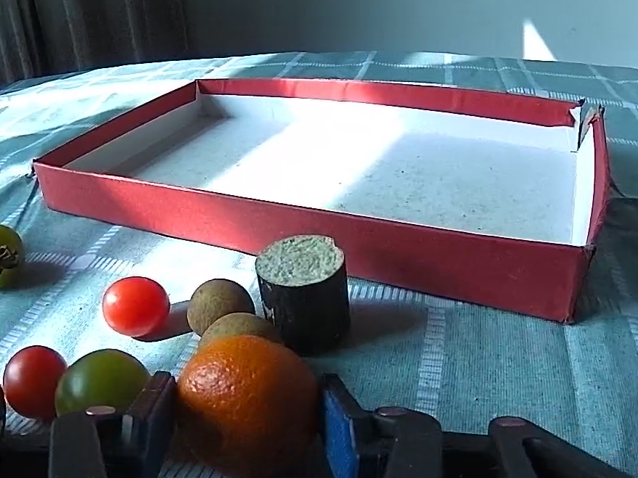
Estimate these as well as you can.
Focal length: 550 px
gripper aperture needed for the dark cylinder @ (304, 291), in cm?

Around 3.1 centimeters, I'd say.

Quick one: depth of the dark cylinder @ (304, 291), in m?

That's 0.188 meters.

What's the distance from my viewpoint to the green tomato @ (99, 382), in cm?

Looks like 13.7 centimeters.

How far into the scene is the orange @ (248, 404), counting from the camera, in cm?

Maybe 12.2 centimeters.

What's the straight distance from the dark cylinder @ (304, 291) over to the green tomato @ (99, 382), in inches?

~3.2 inches

